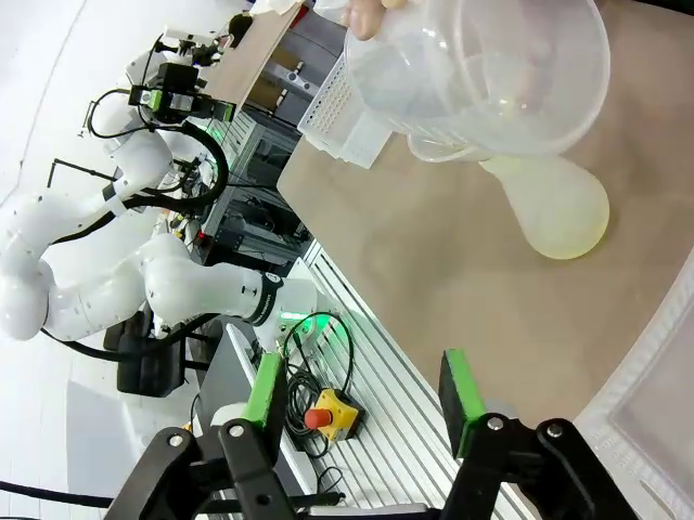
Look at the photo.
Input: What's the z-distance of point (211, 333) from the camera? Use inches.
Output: 110.2 inches
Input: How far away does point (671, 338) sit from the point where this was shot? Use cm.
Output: 27.1 centimetres
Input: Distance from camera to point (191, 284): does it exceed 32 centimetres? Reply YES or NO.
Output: YES
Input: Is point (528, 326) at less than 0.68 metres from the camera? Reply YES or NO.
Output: YES
